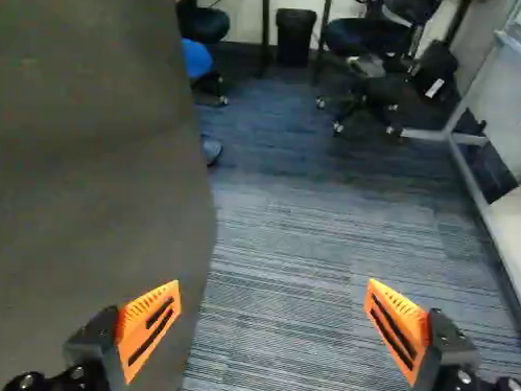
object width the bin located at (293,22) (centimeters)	29.9
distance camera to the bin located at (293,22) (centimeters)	218.3
